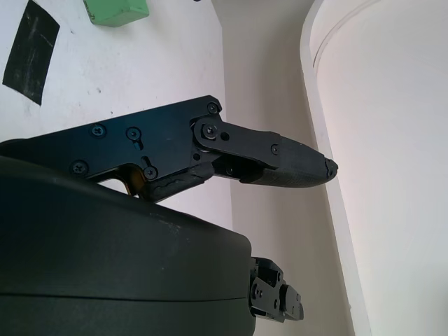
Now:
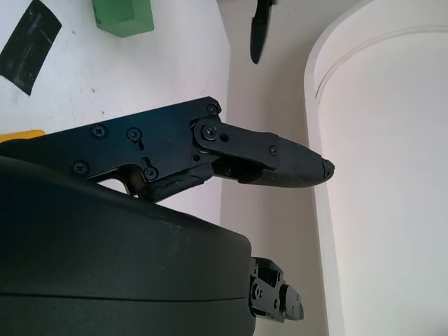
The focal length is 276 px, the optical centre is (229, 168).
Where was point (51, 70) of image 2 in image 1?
[56, 75]
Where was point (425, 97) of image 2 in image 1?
[426, 58]
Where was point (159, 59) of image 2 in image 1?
[156, 48]
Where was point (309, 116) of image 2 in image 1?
[309, 90]
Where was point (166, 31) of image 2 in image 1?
[159, 18]
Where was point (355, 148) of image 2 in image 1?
[358, 118]
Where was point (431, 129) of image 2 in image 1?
[435, 90]
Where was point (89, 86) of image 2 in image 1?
[95, 86]
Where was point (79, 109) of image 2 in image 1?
[89, 112]
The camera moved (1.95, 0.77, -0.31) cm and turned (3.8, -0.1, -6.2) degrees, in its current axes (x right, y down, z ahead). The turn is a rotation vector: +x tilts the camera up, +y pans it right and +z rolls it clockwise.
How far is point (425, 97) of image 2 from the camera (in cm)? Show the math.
Same point in image 1: (426, 58)
Lens distortion: small
Corrected for the turn = (426, 58) rotated by (-3.8, 0.1, 6.2) degrees = (432, 100)
Shift in x = 432 - 425 = 7 px, too small to triangulate
Estimated depth ≈ 83.4 cm
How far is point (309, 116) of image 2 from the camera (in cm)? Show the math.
Same point in image 1: (309, 90)
Lens distortion: small
Corrected for the turn = (309, 90) rotated by (-3.8, 0.1, 6.2) degrees = (315, 118)
Shift in x = 315 - 309 = 6 px, too small to triangulate
Estimated depth ≈ 88.8 cm
